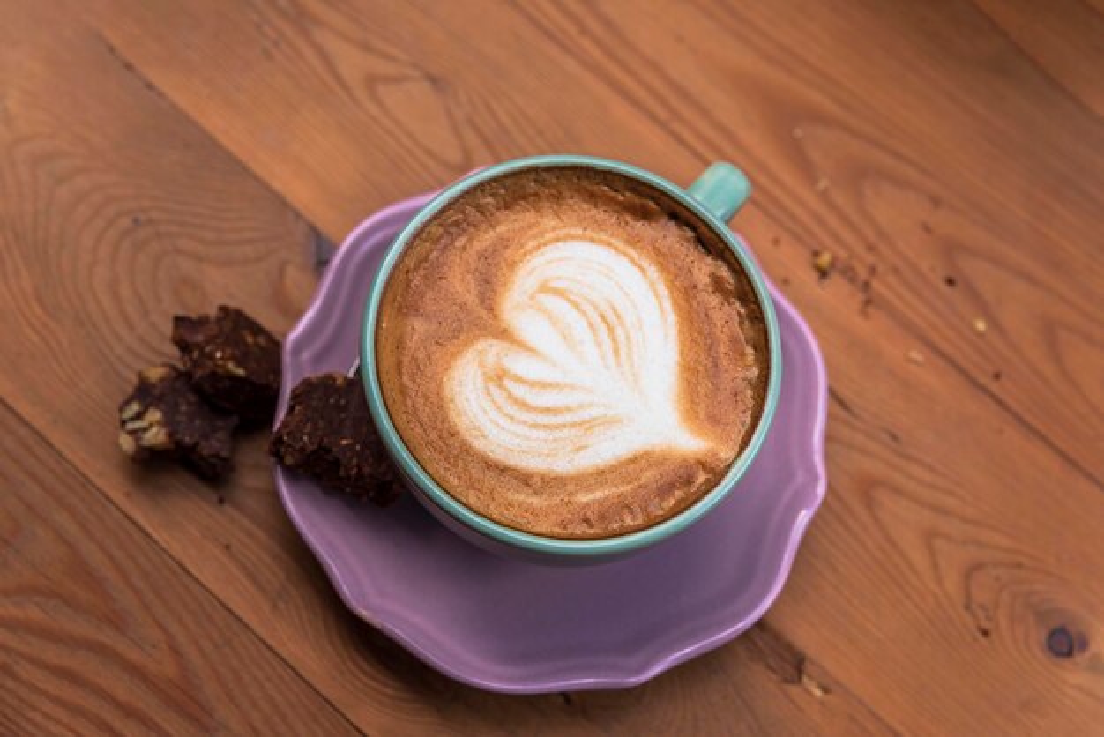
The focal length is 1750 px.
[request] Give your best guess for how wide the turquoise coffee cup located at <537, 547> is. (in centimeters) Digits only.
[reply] 10.8
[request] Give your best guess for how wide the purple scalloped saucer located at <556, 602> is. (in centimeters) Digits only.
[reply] 14.6
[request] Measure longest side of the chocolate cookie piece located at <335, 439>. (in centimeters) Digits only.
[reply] 4.1
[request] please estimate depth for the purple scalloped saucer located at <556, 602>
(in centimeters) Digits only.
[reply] 49.7
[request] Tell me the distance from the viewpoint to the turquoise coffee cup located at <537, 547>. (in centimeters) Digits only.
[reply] 44.5
